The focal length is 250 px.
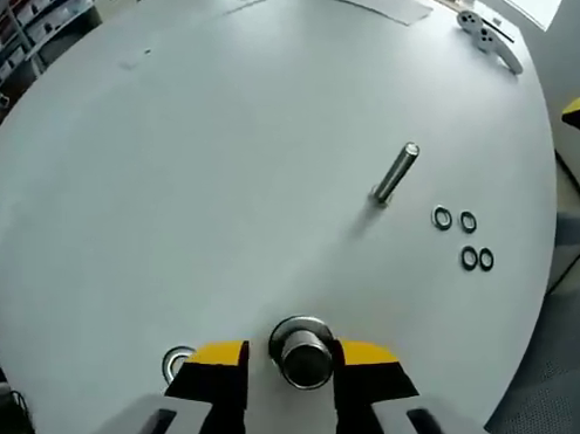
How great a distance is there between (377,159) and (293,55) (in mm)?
166

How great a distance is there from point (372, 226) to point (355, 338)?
7.6cm

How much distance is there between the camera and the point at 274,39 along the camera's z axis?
261mm

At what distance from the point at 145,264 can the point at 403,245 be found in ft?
0.608

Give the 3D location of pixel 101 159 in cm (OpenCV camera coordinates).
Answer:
(-19.2, -6.2, 19.5)

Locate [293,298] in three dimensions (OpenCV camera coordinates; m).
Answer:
(0.002, 0.051, 0.148)

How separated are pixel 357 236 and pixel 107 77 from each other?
41.3 cm

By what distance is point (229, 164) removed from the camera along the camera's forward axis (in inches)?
7.28

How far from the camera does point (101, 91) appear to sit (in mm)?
245

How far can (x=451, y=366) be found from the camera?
12.5 centimetres

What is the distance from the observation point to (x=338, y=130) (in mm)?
197

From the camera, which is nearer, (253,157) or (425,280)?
(425,280)

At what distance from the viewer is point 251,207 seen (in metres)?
0.171

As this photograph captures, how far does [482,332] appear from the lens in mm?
132

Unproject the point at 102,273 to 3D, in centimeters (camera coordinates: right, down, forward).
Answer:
(-15.0, 4.2, 15.3)

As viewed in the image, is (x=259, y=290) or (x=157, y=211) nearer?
(x=259, y=290)

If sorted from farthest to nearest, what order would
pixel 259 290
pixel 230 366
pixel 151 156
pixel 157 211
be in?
pixel 151 156 > pixel 157 211 > pixel 259 290 > pixel 230 366

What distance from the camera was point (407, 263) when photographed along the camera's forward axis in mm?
155

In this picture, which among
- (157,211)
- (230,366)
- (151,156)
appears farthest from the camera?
(151,156)

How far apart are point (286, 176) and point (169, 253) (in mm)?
102

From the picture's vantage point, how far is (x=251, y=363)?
0.133 m

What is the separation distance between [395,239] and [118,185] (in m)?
0.231
